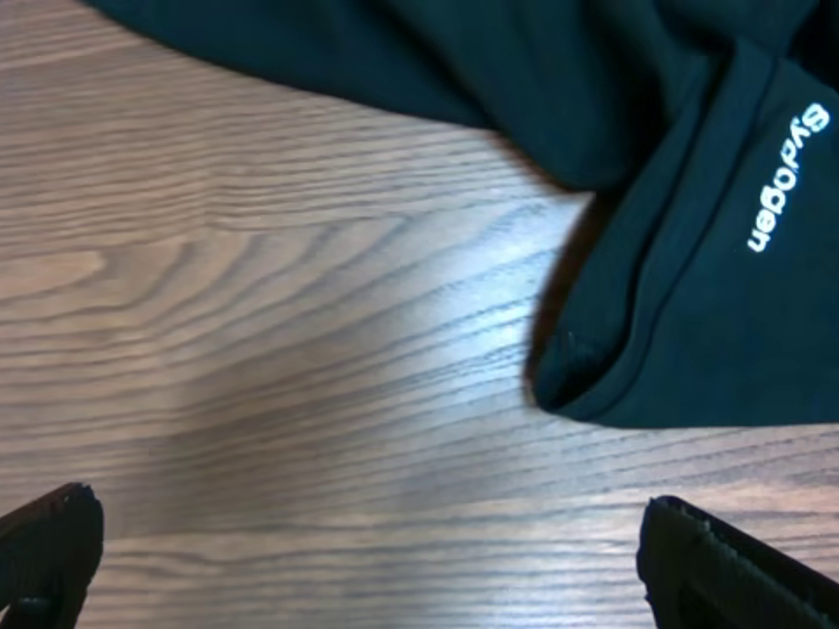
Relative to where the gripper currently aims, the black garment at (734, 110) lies 12.0 cm right and 5.1 cm up.
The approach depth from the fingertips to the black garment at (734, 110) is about 12.8 cm.
